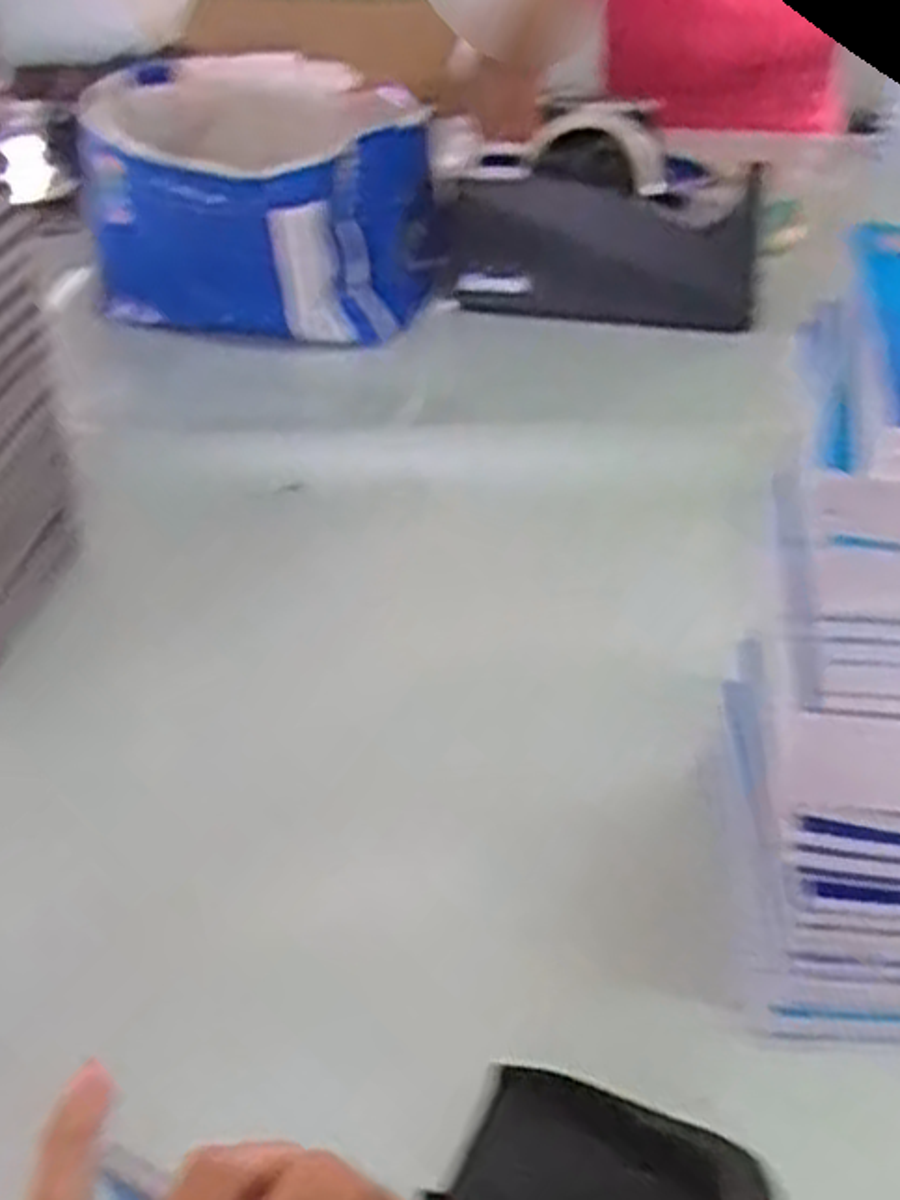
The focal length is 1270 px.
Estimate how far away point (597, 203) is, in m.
0.771
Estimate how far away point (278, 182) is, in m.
0.771
